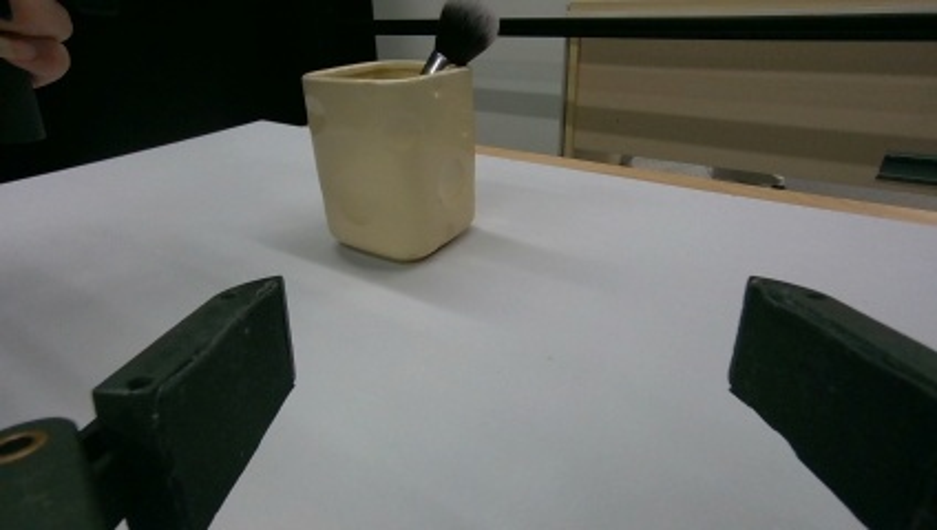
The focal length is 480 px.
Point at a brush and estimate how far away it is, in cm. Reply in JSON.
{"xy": [467, 34], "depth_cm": 27.6}
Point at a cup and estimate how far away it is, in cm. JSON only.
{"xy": [392, 115], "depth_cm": 25.1}
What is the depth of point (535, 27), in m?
1.12
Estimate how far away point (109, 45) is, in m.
0.86
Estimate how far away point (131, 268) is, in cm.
31.1
